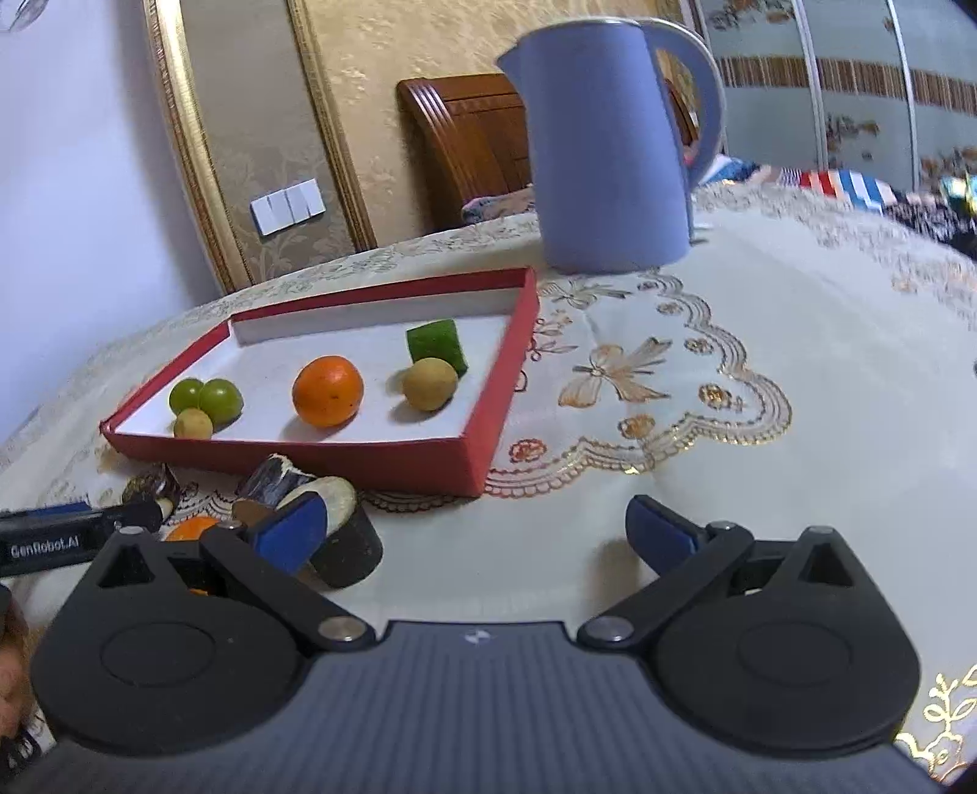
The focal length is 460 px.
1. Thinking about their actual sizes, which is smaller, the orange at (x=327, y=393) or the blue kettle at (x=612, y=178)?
the orange
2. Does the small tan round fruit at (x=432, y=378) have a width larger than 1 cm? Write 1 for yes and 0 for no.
1
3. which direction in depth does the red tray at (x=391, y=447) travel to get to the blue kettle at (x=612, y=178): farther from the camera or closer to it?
farther
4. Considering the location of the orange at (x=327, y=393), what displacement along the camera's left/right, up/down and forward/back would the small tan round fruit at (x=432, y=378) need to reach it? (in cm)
left 5.9 cm / down 0.8 cm / forward 0.0 cm
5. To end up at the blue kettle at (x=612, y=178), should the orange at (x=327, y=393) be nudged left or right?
right
